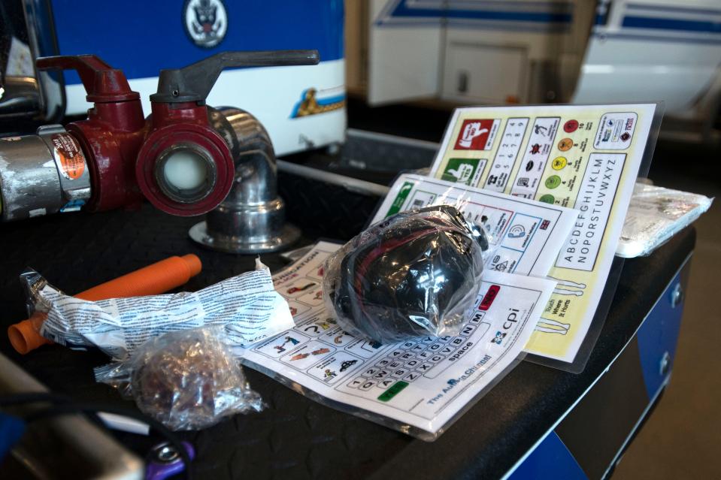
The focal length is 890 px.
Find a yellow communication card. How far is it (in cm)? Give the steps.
Position in the image: (557, 178)
Endpoints: (534, 106), (573, 358)
Size in the image = sqrt((573 - 534)^2 + (358 - 106)^2) = 255 px
Actual size: about 27.5 cm
Depth = focal length * actual size / size in the image = 890 * 27.5 / 255 = 96.0 cm
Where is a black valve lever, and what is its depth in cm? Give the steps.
Position in the image: (212, 68)
Endpoints: (150, 95), (317, 50)
Size in the image = sqrt((317 - 150)^2 + (95 - 50)^2) = 173 px
Actual size: about 16.5 cm
Depth = focal length * actual size / size in the image = 890 * 16.5 / 173 = 84.9 cm
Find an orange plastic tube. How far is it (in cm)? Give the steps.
Position in the image: (114, 290)
Endpoints: (10, 339), (198, 258)
Size in the image = sqrt((198 - 10)^2 + (339 - 258)^2) = 205 px
Actual size: about 20.9 cm
Depth = focal length * actual size / size in the image = 890 * 20.9 / 205 = 90.7 cm
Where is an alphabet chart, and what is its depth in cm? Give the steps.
Position in the image: (404, 366)
Endpoints: (241, 357), (525, 343)
Size in the image = sqrt((525 - 241)^2 + (357 - 343)^2) = 284 px
Actual size: about 25.9 cm
Depth = focal length * actual size / size in the image = 890 * 25.9 / 284 = 81.2 cm
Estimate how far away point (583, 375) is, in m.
0.81
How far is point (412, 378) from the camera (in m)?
0.77
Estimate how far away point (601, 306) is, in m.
0.87
